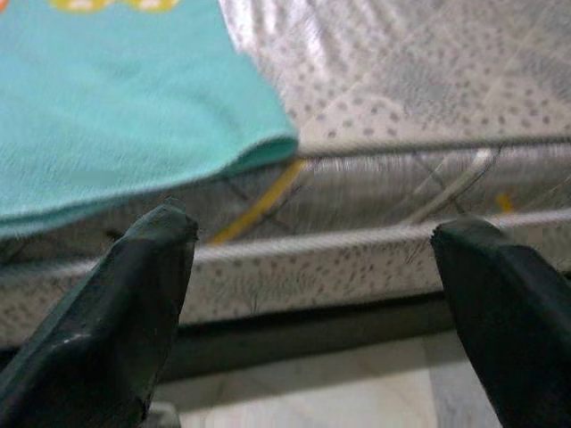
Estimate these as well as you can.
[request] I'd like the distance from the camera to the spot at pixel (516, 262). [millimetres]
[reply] It's 69 mm away.
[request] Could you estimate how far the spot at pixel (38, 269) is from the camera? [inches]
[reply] The camera is 9.9 in from the spot at pixel (38, 269).
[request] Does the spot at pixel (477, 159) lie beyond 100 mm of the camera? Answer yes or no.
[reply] yes
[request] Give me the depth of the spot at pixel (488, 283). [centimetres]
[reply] I'd estimate 7.4 cm.
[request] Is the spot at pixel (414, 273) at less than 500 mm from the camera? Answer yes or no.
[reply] yes
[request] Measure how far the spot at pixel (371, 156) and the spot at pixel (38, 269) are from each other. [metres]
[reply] Somewhere around 0.249 m.
